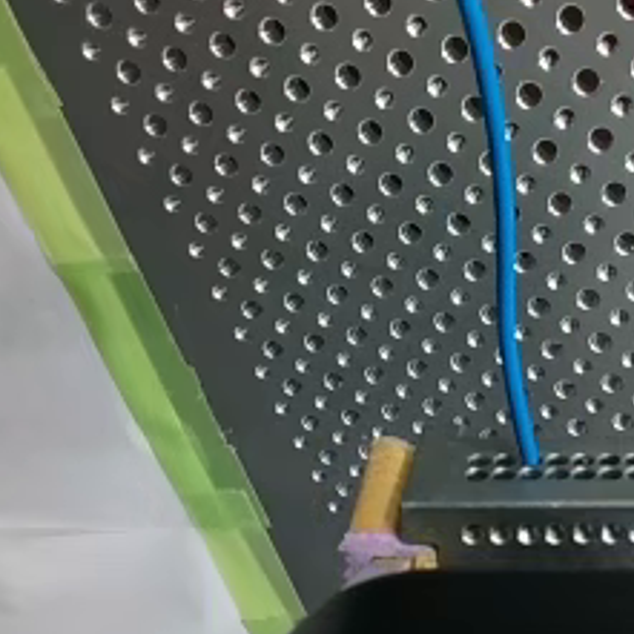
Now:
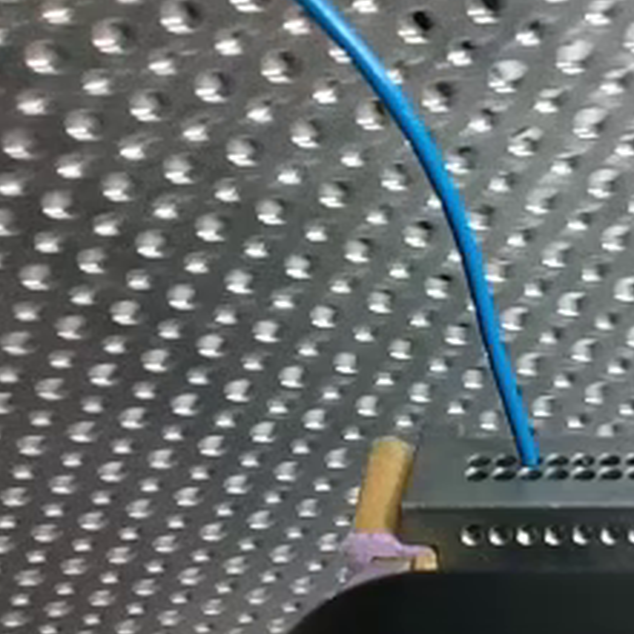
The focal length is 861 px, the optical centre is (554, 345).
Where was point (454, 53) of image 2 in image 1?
out of view
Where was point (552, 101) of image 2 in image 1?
out of view
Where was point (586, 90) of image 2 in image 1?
out of view
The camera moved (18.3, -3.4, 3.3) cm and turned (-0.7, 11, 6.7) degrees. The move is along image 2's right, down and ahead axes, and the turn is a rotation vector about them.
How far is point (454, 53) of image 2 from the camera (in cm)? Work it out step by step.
In image 1: out of view, so can't triangulate
Depth ≈ 24.5 cm
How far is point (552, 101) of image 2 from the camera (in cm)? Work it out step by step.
In image 1: out of view, so can't triangulate
Depth ≈ 25.5 cm
